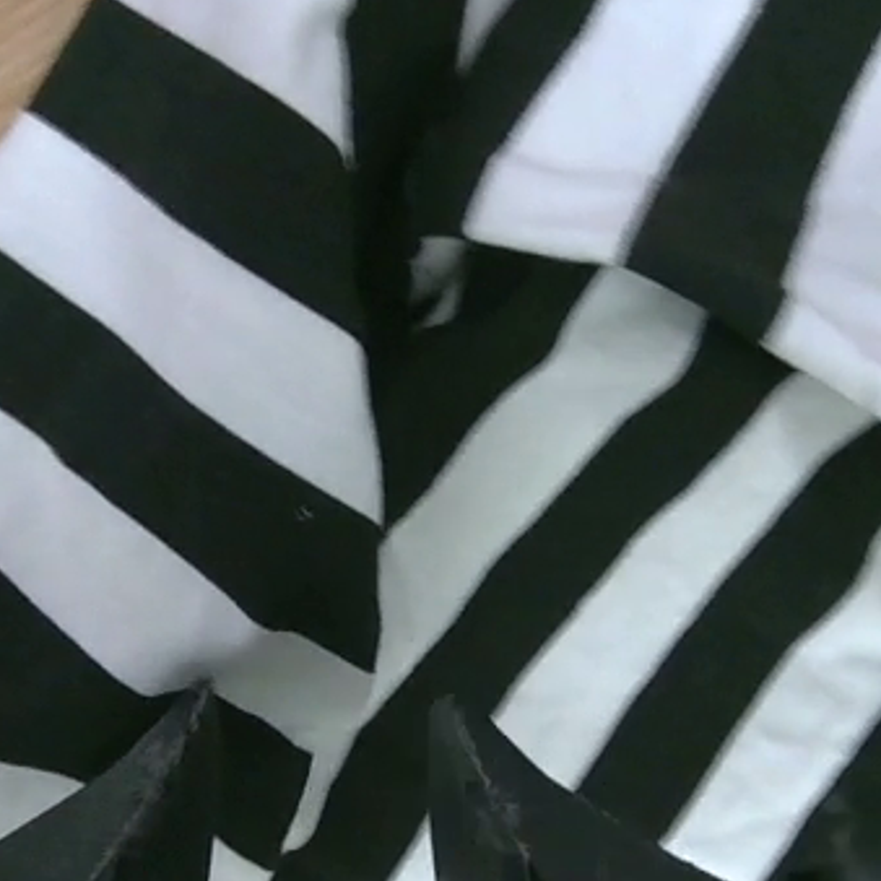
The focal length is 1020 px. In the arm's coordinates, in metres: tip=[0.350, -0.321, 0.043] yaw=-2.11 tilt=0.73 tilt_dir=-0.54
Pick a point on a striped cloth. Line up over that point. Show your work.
Striped cloth: at (648, 357)
Spot straight below the gripper: (330, 710)
Gap right in the image ~ 0.050 m
Gap up in the image ~ 0.052 m
Image right, in the arm's axes = (cos(yaw), sin(yaw)) = (cos(-2.11), sin(-2.11)) = (-0.513, -0.858)
Image up, in the arm's axes = (-sin(yaw), cos(yaw)) = (0.858, -0.513)
Move = gap right * image right + gap up * image up = 0.050 * (-0.513, -0.858) + 0.052 * (0.858, -0.513) = (0.019, -0.070) m
New position = tip + move = (0.350, -0.321) + (0.019, -0.070) = (0.369, -0.391) m
Distance to move = sqrt(0.019**2 + (-0.070)**2) = 0.073 m
Lined up before the move (within 0.02 m)? 0.073 >= 0.02, so no
